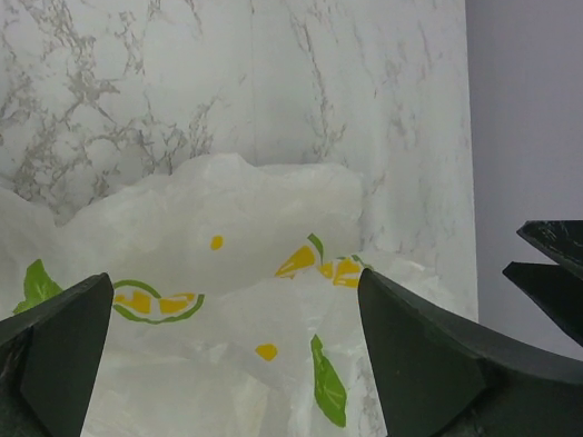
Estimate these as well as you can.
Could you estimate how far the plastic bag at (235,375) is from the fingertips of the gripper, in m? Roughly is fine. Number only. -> 0.09
